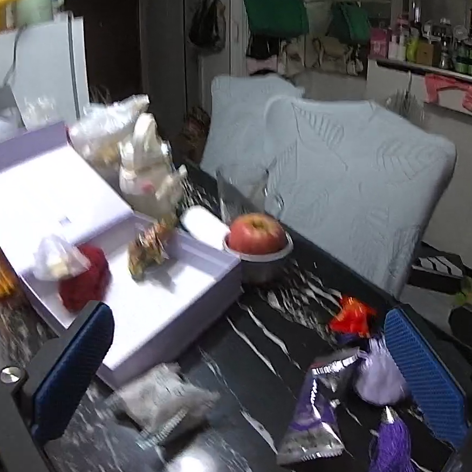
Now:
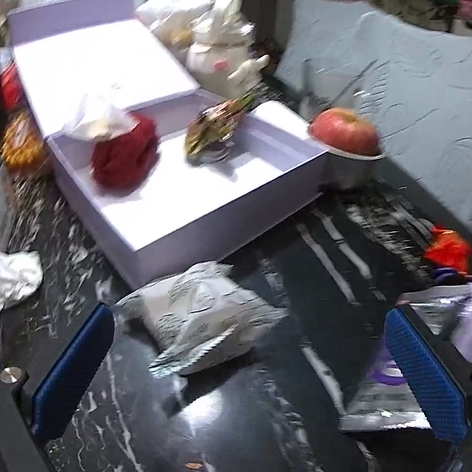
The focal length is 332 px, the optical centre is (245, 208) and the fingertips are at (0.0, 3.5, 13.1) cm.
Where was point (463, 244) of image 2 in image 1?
[362, 310]
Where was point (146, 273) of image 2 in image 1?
[120, 378]
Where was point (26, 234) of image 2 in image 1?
[21, 357]
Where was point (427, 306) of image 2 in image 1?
[325, 371]
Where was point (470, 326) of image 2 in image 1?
[368, 377]
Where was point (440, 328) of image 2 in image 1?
[336, 386]
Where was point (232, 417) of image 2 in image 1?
[199, 466]
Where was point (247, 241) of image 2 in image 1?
[190, 340]
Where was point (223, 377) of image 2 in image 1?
[188, 442]
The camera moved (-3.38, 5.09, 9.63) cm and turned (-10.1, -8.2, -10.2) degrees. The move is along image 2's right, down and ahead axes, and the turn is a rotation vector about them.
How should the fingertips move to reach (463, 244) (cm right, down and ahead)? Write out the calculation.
Same point in image 1: (362, 310)
Lens distortion: too large to triangulate
Estimated depth ≈ 26.7 cm
Right of the camera ≈ 20.8 cm
Down from the camera ≈ 3.5 cm
From the fingertips = (right, down, depth) − fingertips = (20.8, 3.5, 26.7) − (0.0, 3.5, 13.1) = (20.8, 0.0, 13.6) cm
Would the fingertips close on that exact spot? no
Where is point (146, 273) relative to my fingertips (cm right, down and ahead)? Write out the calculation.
Same point in image 1: (120, 378)
Lens distortion: too large to triangulate
Estimated depth ≈ 22.3 cm
Right of the camera ≈ -7.0 cm
Down from the camera ≈ 4.6 cm
From the fingertips = (right, down, depth) − fingertips = (-7.0, 4.6, 22.3) − (0.0, 3.5, 13.1) = (-7.0, 1.1, 9.2) cm
Would the fingertips close on that exact spot? no
